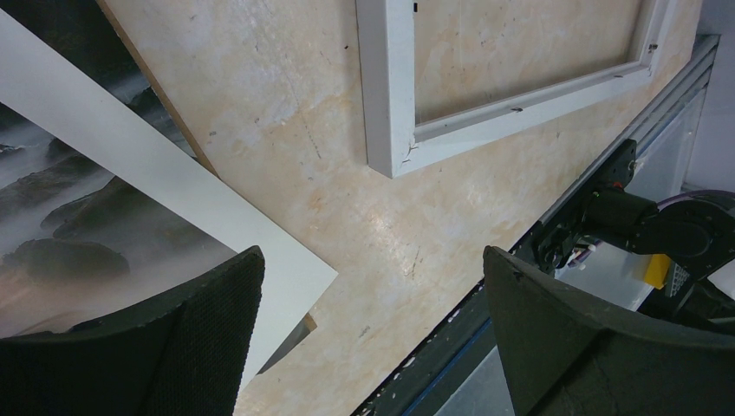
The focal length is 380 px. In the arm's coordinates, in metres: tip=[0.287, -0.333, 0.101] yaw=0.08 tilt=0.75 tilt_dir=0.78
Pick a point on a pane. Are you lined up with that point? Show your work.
Pane: pixel (570, 35)
Where the gripper would land if lowered vertically: (286, 192)
Error right in the picture ≈ 0.262 m
Error up in the picture ≈ 0.086 m
Picture right, in the arm's axes = (cos(yaw), sin(yaw)) = (cos(0.08), sin(0.08)) = (0.997, 0.080)
Picture up, in the arm's axes = (-sin(yaw), cos(yaw)) = (-0.080, 0.997)
Move = error right × picture right + error up × picture up = 0.262 × (0.997, 0.080) + 0.086 × (-0.080, 0.997) = (0.254, 0.107) m
New position = tip + move = (0.287, -0.333) + (0.254, 0.107) = (0.541, -0.226) m
Length of the move = √(0.254² + 0.107²) = 0.276 m
Lined up (within 0.02 m)? 0.276 ≥ 0.02, so no
